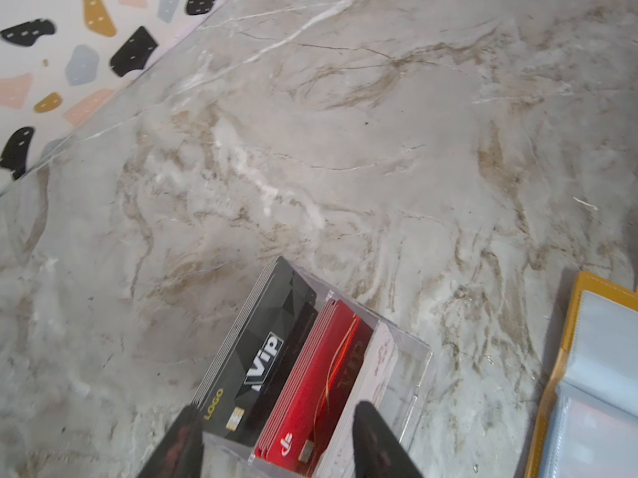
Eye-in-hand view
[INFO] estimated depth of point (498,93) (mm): 342
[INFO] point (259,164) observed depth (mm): 312
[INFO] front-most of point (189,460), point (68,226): point (189,460)
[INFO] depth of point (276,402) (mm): 194
